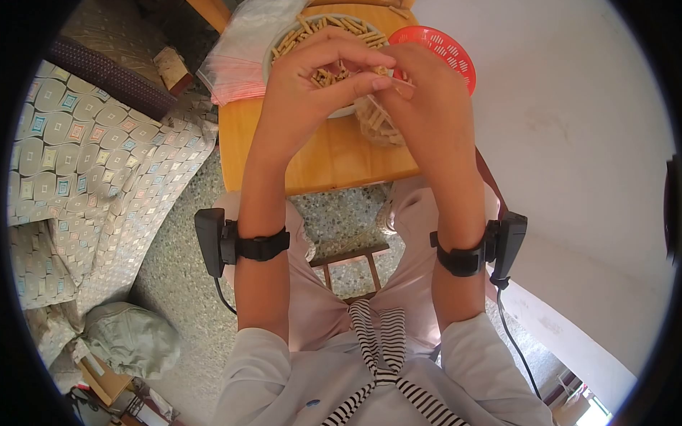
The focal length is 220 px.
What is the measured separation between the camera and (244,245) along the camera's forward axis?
20.3cm

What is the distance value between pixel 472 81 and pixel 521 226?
0.904 ft

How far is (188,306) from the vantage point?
2.925ft

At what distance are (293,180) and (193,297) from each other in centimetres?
98.0

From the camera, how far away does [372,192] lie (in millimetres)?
795

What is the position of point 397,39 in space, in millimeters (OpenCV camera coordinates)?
(93, -291, 277)

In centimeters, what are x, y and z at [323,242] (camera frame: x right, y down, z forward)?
(-6.5, 10.9, 82.0)

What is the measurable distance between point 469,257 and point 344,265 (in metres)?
0.674

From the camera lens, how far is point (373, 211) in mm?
802

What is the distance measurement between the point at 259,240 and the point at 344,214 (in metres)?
0.607

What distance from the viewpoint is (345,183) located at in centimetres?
35.6

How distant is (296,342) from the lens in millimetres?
337

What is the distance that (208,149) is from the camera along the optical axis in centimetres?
65.9

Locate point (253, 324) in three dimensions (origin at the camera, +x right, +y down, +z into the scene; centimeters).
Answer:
(-10.8, 13.8, 23.2)

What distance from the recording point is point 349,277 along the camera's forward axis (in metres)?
0.844

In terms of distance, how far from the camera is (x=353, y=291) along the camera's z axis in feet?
2.803

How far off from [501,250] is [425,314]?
0.664 ft
